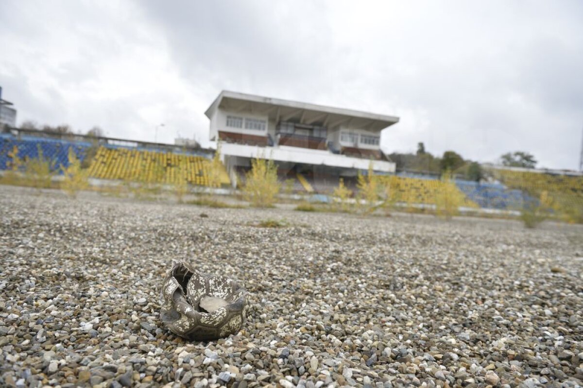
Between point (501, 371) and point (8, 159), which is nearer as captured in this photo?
point (501, 371)

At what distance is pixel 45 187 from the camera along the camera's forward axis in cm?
1839

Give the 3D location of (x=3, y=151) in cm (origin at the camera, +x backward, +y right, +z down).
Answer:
(-2720, -2597, -379)

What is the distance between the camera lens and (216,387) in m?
2.04

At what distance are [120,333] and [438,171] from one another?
4606 centimetres

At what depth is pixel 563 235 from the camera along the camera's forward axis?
1516cm

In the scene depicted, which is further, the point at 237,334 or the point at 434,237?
the point at 434,237

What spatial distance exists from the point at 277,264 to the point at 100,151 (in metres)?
31.6

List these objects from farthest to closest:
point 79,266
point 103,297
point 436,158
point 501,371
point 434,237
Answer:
point 436,158
point 434,237
point 79,266
point 103,297
point 501,371

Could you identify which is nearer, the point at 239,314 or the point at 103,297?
the point at 239,314

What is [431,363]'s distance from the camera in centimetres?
266

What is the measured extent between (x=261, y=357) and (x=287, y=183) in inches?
776

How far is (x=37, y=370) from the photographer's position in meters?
2.05

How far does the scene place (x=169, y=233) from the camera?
23.1ft

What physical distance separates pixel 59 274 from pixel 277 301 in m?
2.81

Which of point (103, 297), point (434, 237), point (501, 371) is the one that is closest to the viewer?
point (501, 371)

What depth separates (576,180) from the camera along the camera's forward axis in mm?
39125

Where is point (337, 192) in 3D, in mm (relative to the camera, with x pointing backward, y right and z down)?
(-18031, 2745, -73)

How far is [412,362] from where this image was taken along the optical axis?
2.67m

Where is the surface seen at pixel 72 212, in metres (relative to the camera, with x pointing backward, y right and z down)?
(-8.83, -6.41, 0.53)

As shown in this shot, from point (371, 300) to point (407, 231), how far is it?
7.62 metres

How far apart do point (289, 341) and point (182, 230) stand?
17.4ft

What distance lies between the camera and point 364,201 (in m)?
19.2
